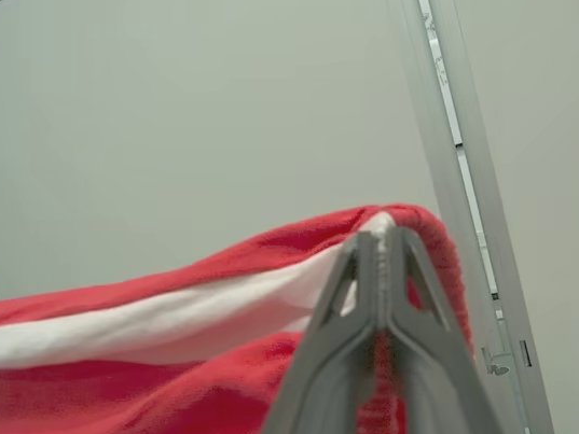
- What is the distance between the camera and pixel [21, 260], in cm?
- 113.3 centimeters
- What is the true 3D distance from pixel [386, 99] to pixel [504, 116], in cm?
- 15.4 centimeters
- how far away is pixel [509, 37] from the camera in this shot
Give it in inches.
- 23.4 inches
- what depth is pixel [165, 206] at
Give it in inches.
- 36.0 inches
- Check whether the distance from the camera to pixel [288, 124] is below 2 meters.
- yes
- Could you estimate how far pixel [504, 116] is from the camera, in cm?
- 61.1 centimeters
